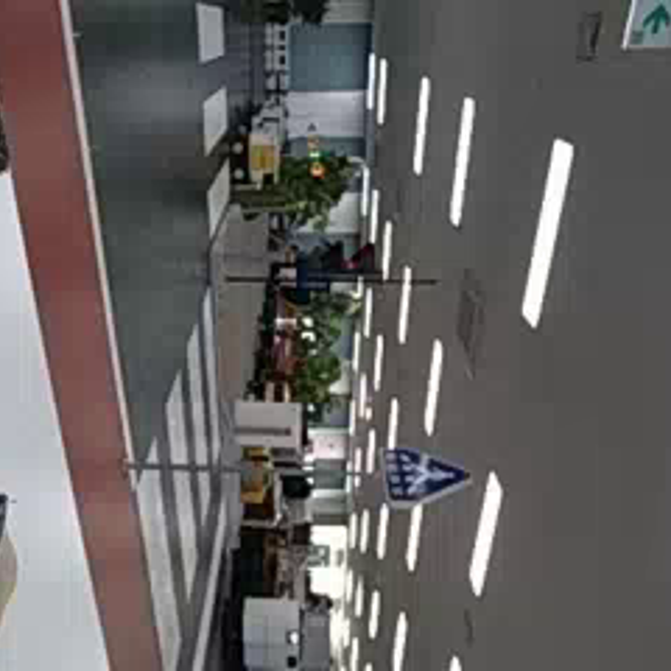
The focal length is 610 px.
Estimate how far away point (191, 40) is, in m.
5.707
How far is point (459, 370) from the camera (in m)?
6.223
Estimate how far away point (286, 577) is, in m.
9.386
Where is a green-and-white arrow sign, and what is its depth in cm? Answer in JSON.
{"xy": [664, 32], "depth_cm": 252.7}
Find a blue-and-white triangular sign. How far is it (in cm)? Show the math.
Position in the image: (423, 479)
Endpoints: (384, 478), (471, 478)
Span in pixels = 471 − 384 = 87 px
Real span ≈ 46.8 cm
Distance = focal length × real span ÷ span in pixels = 610 × 46.8 ÷ 87 = 328.1 cm
